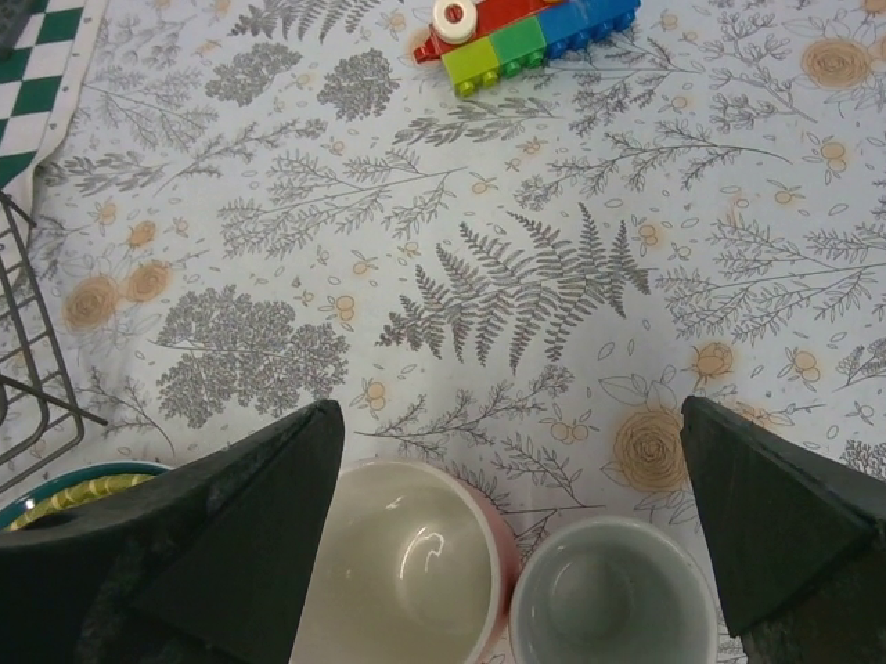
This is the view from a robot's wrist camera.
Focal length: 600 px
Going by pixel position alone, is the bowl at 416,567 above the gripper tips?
no
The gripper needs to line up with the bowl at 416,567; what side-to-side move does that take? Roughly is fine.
left by 5cm
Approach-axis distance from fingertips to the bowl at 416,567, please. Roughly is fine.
2cm
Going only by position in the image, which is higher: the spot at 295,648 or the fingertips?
the fingertips
